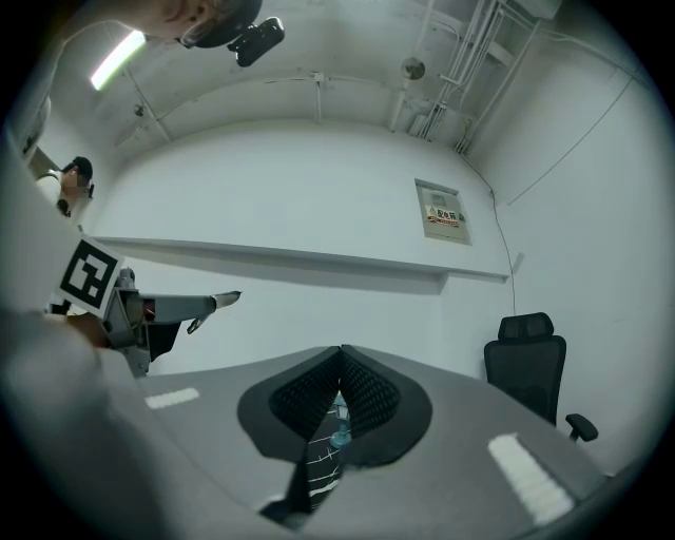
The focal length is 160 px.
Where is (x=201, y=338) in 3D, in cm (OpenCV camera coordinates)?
(-90.3, 45.7, 79.8)

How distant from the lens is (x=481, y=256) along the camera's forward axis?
3.048 feet

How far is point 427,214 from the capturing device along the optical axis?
3.453ft

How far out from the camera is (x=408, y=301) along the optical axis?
0.97 m

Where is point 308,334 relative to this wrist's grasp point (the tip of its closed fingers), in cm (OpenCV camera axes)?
(-17.4, 33.0, 76.0)

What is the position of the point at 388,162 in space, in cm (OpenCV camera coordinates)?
(40.0, -86.7, 114.0)

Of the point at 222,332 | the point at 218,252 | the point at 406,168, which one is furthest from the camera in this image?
the point at 406,168

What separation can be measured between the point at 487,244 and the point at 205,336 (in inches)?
83.83

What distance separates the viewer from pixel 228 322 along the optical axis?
2.780 ft

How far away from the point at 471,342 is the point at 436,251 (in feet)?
2.12

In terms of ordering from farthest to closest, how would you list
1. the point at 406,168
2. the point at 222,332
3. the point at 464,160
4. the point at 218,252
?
the point at 464,160 → the point at 406,168 → the point at 218,252 → the point at 222,332

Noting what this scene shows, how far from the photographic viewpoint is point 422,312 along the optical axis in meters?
0.95

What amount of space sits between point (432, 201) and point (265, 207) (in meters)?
1.23

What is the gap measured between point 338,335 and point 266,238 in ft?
2.29

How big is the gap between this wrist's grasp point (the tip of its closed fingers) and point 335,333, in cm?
83.7

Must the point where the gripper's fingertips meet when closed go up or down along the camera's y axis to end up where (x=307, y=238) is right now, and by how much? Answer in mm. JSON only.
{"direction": "up", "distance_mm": 219}

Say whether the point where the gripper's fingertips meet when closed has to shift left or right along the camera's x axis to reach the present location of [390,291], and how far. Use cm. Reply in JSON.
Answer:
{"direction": "right", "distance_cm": 33.0}

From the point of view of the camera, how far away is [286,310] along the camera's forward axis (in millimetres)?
900

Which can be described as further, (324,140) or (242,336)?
(324,140)

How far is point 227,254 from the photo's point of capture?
97.3 cm

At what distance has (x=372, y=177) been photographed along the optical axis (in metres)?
1.06

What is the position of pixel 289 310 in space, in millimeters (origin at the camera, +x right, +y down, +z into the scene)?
(-298, 251, 901)

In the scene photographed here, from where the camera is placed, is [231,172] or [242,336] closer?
[242,336]

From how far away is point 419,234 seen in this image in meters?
0.94

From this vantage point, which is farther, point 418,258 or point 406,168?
point 406,168

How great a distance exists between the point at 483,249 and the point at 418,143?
4.030 ft

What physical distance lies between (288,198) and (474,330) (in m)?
1.50
